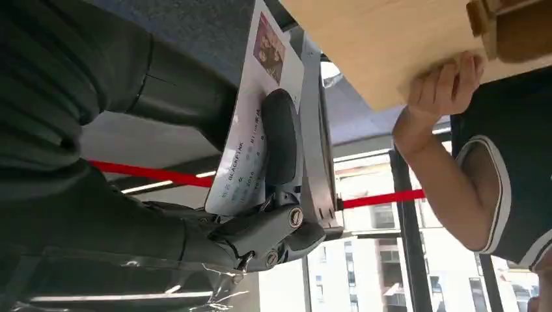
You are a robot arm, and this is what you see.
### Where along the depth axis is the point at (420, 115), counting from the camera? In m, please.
0.495 m.

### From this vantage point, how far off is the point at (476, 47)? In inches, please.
15.4 in.

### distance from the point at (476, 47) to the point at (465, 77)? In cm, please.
4.3 cm.

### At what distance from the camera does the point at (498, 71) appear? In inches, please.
18.3 in.

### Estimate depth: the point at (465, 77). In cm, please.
41.2 cm.

